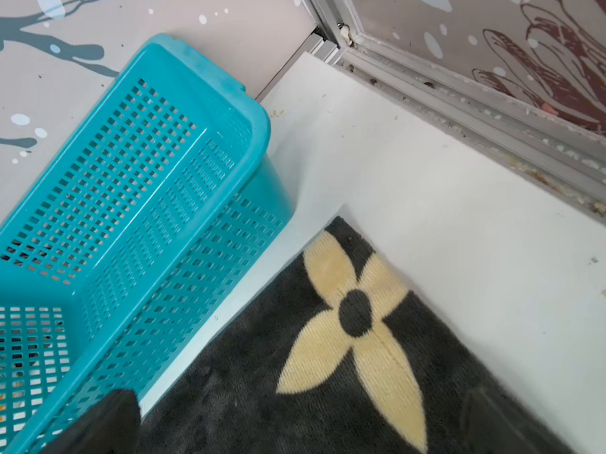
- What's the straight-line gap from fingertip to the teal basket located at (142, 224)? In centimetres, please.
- Approx. 38 cm.
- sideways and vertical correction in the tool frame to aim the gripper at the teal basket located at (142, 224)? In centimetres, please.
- Left by 19 cm, down by 11 cm.
